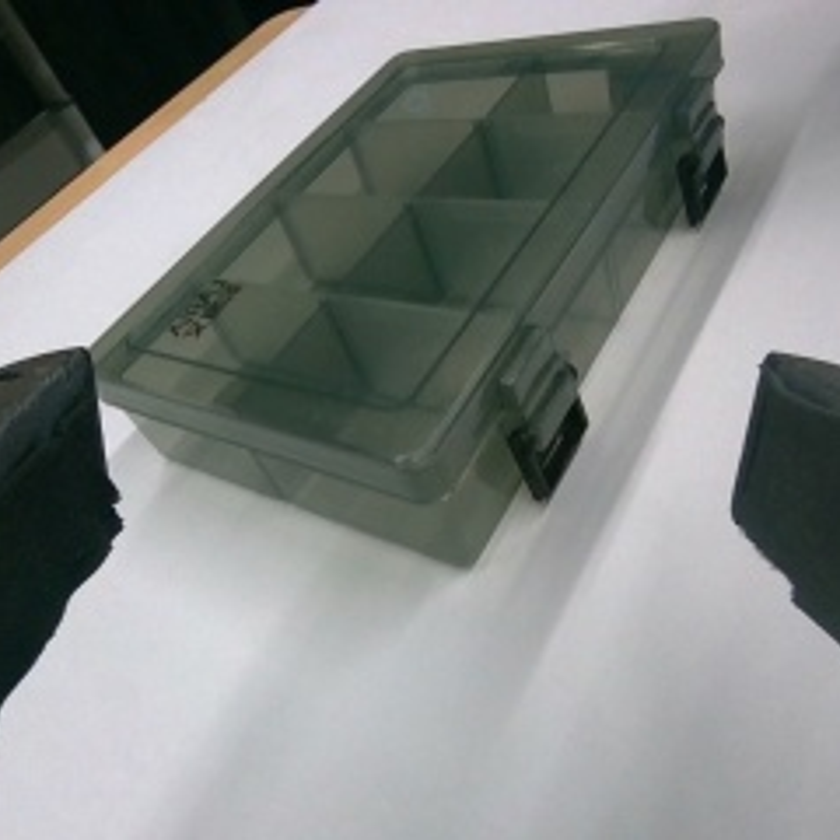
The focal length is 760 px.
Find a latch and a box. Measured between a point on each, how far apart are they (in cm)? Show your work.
Latch: pixel (540, 376), depth ≈ 18.1 cm
Box: pixel (344, 362), depth ≈ 19.2 cm
Offset across the image ≈ 4.7 cm
Depth offset = 19.2 - 18.1 = 1.1 cm
Distance = √(offset across the image² + depth offset²) = √(4.7² + 1.1²) = 4.8 cm
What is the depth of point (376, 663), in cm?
18.2
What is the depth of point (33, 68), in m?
1.72
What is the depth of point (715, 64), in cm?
24.6
